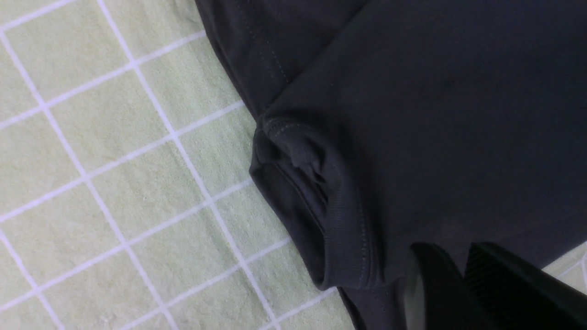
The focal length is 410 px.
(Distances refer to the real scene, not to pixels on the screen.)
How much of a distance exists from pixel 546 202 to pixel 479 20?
0.342 feet

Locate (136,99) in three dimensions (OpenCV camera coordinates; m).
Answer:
(-0.079, -0.035, 0.207)

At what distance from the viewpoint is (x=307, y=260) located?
0.713ft

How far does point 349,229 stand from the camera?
0.628ft

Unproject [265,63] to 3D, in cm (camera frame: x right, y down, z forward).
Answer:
(-1.4, -5.2, 20.1)

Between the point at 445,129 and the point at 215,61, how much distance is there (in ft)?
0.405

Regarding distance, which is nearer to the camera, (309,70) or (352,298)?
(309,70)

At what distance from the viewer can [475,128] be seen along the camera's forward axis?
0.217 meters

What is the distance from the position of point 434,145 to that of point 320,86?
0.224 feet

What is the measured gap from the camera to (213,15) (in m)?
0.201

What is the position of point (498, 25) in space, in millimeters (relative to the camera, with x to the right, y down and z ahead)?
(105, -75, 217)

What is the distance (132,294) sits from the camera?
0.708ft

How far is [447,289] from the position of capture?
3.67 inches

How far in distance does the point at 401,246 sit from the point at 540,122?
0.337 ft

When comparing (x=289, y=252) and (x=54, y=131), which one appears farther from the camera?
(x=289, y=252)

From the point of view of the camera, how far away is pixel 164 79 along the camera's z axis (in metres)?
0.208

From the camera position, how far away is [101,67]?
0.202 metres

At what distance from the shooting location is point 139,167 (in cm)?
21.0

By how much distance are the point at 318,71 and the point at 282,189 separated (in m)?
0.062

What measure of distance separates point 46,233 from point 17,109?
61mm

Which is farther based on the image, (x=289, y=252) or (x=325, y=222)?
(x=289, y=252)
